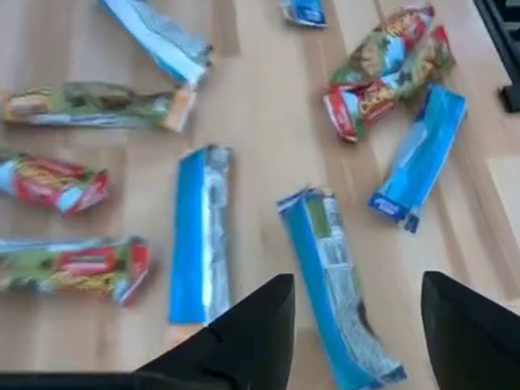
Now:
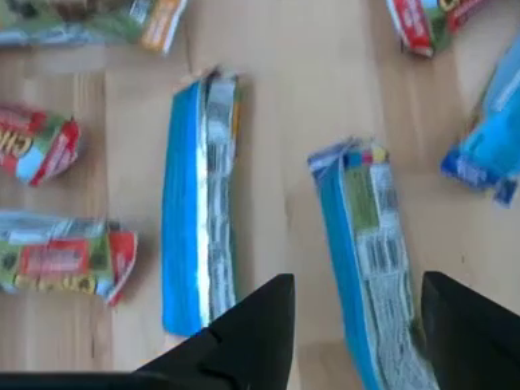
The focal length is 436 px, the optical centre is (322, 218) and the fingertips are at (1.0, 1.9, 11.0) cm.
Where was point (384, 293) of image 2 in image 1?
[338, 279]
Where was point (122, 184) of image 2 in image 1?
[135, 219]
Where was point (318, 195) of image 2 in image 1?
[285, 224]
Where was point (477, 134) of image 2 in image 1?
[389, 183]
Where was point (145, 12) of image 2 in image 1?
[164, 107]
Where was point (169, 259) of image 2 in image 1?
[180, 262]
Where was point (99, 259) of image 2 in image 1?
[122, 263]
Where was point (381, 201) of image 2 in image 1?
[332, 220]
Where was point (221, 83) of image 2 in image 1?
[218, 150]
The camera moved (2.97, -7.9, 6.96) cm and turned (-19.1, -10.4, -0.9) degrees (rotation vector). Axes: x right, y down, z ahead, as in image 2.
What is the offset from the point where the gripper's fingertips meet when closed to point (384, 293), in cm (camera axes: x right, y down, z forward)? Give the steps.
Same point in image 1: (338, 279)
Lens distortion: small
With the camera's turn undone = (338, 279) rotated by (19.1, 10.4, 0.9) degrees = (420, 132)
Disparity in y = 132 - 293 = -161 px
Pixels from centre = 132 - 218 = -86 px
Depth = (focal length * move down - pixels from centre * move ahead) / disparity = (436 * (-7.9) - (-86) * 6.96) / (-161) = (-3444.4 - (-598.56)) / (-161) = -2845.84 / (-161) = 17.7 cm
Right of the camera = (x - centre x) * depth / focal length = (384 - 322) * 17.7 / 436 = 2.5 cm
Down from the camera = (y - centre y) * depth / focal length = (293 - 218) * 17.7 / 436 = 3.0 cm
Offset = (right, down, depth) - fingertips = (2.5, 3.0, 17.7) - (1.0, 1.9, 11.0) = (1.5, 1.1, 6.7) cm
Would the fingertips close on that exact spot? no
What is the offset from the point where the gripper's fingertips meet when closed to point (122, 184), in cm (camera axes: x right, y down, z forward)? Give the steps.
Same point in image 1: (135, 219)
Lens distortion: small
With the camera's turn undone = (135, 219) rotated by (19.1, 10.4, 0.9) degrees = (217, 70)
Disparity in y = 70 - 184 = -114 px
Pixels from centre = 70 - 218 = -148 px
Depth = (focal length * move down - pixels from centre * move ahead) / disparity = (436 * (-7.9) - (-148) * 6.96) / (-114) = (-3444.4 - (-1030.08)) / (-114) = -2414.32 / (-114) = 21.2 cm
Right of the camera = (x - centre x) * depth / focal length = (122 - 322) * 21.2 / 436 = -9.7 cm
Down from the camera = (y - centre y) * depth / focal length = (184 - 218) * 21.2 / 436 = -1.7 cm
Offset = (right, down, depth) - fingertips = (-9.7, -1.7, 21.2) - (1.0, 1.9, 11.0) = (-10.7, -3.6, 10.2) cm
Would the fingertips close on that exact spot? no
